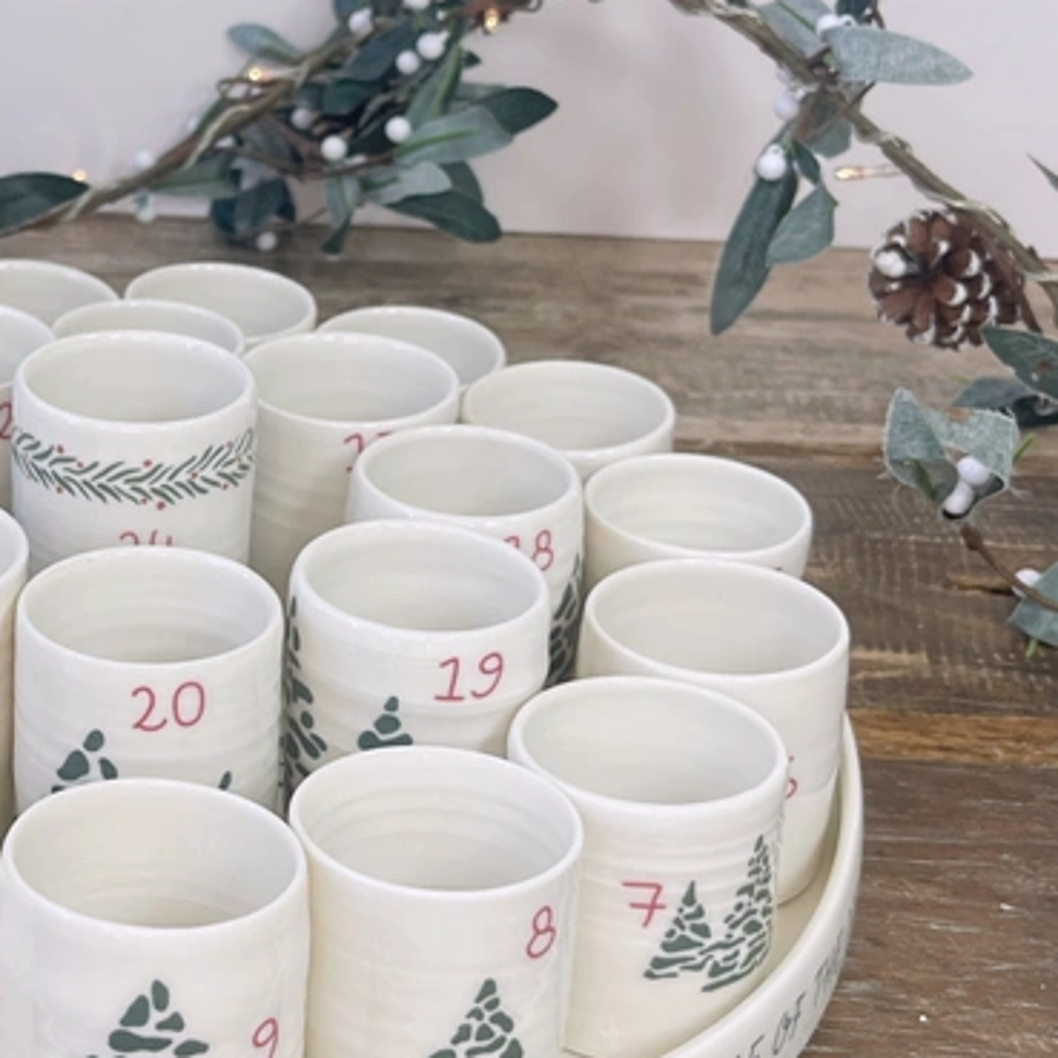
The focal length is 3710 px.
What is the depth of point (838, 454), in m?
1.001
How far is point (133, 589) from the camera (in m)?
0.757
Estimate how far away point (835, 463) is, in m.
0.998
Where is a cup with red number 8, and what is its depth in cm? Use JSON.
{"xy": [434, 941], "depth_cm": 66.6}
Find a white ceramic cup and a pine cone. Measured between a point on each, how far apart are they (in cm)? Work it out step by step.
White ceramic cup: pixel (660, 852), depth ≈ 69.6 cm
Pine cone: pixel (944, 279), depth ≈ 97.4 cm
Offset in the image plane ≈ 15.8 cm
Depth offset = 97.4 − 69.6 = 27.8 cm
Total distance = √(offset in the image plane² + depth offset²) = √(15.8² + 27.8²) = 32.0 cm
